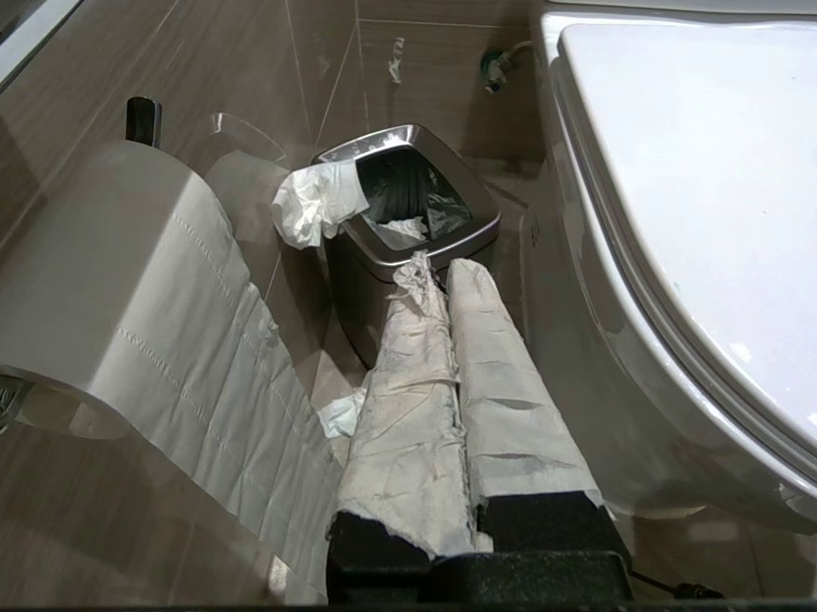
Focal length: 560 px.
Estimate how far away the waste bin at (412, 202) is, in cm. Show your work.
Actual size ≈ 22.1 cm
Endpoints: (329, 274), (462, 161)
Size in the image = sqrt((462 - 329)^2 + (274 - 161)^2) = 175 px
Depth = focal length * actual size / size in the image = 560 * 22.1 / 175 = 70.7 cm
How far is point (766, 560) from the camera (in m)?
0.690
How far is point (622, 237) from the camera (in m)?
0.432
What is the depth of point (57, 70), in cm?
26.6
